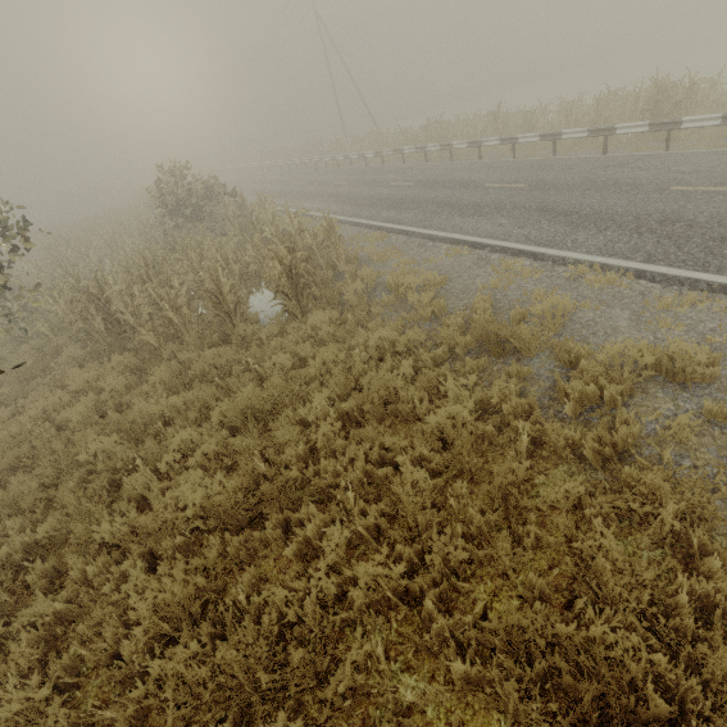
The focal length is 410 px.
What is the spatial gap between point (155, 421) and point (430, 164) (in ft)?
60.4

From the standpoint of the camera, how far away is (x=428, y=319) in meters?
7.54

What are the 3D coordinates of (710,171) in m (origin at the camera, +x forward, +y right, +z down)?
(9.23, 8.21, -4.54)

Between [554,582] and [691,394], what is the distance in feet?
9.12

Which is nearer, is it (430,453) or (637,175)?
(430,453)

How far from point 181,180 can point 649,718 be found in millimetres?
19981

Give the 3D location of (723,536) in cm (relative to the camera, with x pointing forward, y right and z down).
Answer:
(340, 308, 148)

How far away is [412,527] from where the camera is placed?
440 cm

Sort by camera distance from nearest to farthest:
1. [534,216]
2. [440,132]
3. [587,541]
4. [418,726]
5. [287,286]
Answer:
[418,726] < [587,541] < [287,286] < [534,216] < [440,132]

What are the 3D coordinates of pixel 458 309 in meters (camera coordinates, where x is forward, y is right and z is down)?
(7.64, 1.80, -1.02)

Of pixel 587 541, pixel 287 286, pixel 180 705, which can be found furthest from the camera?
pixel 287 286

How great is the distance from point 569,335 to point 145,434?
7.03 meters

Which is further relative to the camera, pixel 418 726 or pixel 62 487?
pixel 62 487

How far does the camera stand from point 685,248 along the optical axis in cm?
680

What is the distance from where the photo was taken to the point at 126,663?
3.79 m

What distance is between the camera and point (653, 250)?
7.06 meters

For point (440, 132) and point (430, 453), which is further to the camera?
point (440, 132)

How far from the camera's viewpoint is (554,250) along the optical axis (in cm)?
823

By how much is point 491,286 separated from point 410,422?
12.1 feet

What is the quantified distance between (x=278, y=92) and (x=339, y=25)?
15.6 metres

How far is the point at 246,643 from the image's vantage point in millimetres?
3347

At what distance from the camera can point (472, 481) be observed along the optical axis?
15.3 feet

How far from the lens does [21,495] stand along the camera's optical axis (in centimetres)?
606
